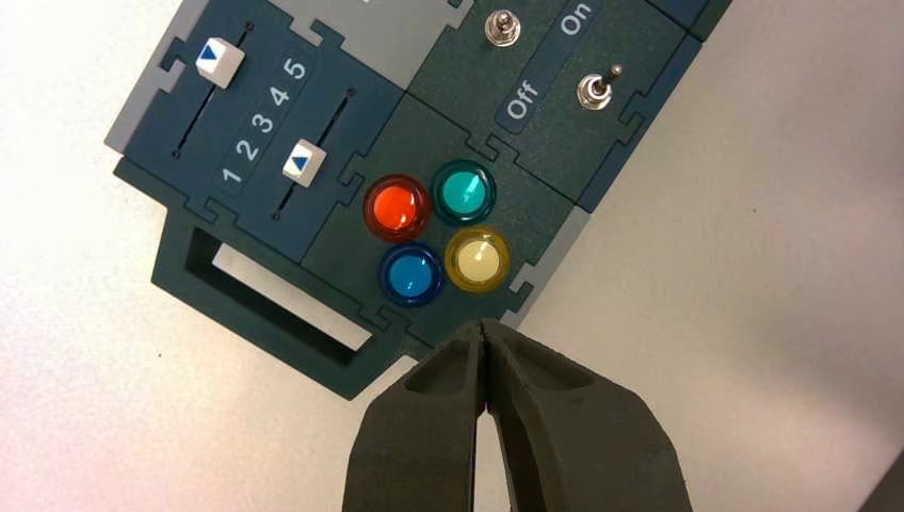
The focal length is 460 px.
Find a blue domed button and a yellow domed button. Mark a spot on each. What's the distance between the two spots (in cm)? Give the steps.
Blue domed button: pixel (410, 275), depth ≈ 22.4 cm
Yellow domed button: pixel (478, 260), depth ≈ 22.4 cm
Difference in the image plane ≈ 3.3 cm
Depth difference = 22.4 - 22.4 = 0.0 cm
Distance = √(difference in the image plane² + depth difference²) = √(3.3² + 0.0²) = 3.3 cm
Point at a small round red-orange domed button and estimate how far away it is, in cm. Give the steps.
Pixel: (394, 208)
Edge pixels: (397, 174), (397, 242)
Apparent size = 242 - 174 = 68 px
Physical size ≈ 3.3 cm
Distance from the camera = focal length × physical size / apparent size = 460 × 3.3 / 68 = 22.3 cm
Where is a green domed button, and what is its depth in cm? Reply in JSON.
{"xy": [465, 192], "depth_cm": 21.9}
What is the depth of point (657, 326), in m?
0.330
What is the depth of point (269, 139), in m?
0.223
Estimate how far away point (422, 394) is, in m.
0.088
